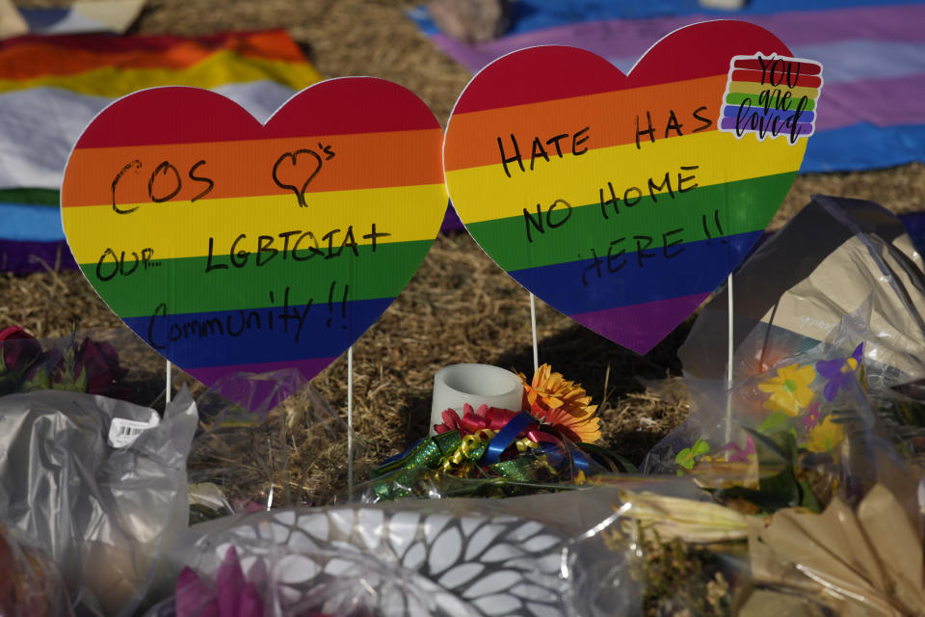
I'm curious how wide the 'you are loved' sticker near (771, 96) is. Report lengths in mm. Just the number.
103

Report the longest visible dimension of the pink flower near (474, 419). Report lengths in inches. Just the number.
3.2

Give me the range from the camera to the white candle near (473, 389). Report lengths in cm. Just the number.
149.8

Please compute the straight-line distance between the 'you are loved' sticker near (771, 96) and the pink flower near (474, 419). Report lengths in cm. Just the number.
46.1

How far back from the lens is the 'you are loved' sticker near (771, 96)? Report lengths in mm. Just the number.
1531

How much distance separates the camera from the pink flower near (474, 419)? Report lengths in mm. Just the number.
1417

